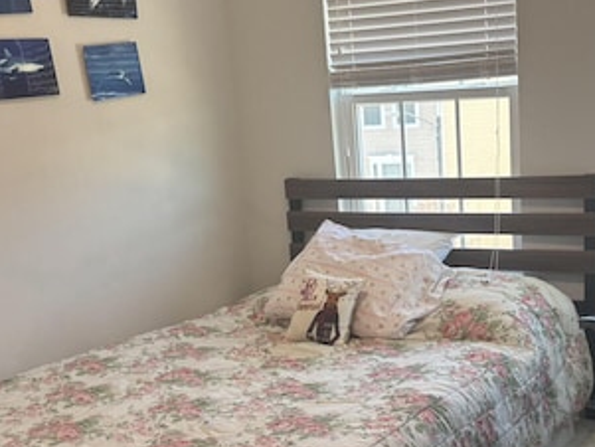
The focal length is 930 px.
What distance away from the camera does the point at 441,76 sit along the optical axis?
4.08 metres

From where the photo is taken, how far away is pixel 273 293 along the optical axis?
3.94 m

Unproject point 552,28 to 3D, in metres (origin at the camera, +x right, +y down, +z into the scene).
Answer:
(1.04, -0.79, 3.77)

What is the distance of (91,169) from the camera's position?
3.94m

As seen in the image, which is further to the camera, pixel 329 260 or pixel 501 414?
pixel 329 260

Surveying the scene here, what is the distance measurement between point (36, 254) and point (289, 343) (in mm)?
1022

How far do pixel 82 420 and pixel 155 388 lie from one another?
33 centimetres

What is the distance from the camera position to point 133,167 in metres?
4.13

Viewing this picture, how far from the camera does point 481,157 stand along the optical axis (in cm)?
405

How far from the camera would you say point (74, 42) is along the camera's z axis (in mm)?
3894

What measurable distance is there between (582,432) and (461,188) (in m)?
1.17

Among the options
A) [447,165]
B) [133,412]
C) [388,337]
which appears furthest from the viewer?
[447,165]

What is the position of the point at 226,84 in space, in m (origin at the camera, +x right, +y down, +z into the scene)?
(-0.33, -0.66, 4.65)

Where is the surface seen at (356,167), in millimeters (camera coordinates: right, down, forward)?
(282, -263, 4420)

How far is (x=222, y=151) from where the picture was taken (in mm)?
4621

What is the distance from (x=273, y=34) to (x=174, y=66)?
1.69ft

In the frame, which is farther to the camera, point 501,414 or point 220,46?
point 220,46

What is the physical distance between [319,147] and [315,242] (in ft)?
2.12

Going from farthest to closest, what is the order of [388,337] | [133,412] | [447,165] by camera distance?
[447,165] > [388,337] > [133,412]

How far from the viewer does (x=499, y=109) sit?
157 inches

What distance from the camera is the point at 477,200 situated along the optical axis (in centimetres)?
406

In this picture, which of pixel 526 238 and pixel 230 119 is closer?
pixel 526 238

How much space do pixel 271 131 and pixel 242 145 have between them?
19 cm
